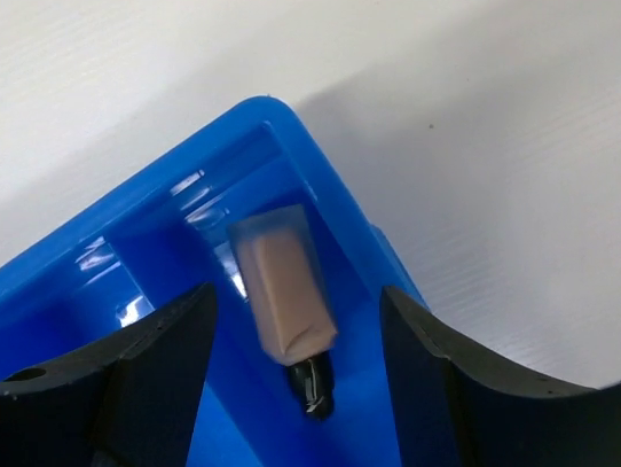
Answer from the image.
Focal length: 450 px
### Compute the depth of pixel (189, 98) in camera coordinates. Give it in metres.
around 0.236 m

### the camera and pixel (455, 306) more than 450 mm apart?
no

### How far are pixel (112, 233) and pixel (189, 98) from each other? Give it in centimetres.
around 9.7 cm

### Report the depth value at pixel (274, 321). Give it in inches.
around 8.3 in

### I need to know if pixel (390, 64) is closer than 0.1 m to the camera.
no

